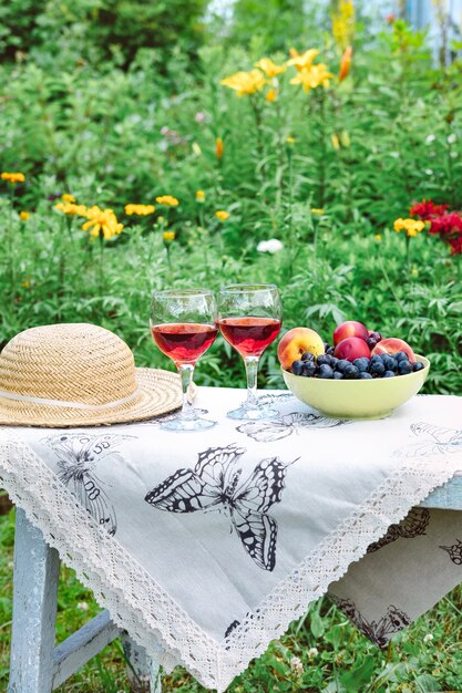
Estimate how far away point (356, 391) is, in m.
1.667
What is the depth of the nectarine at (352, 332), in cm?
183.6
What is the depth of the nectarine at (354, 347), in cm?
174.3
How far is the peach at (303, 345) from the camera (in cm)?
179.8
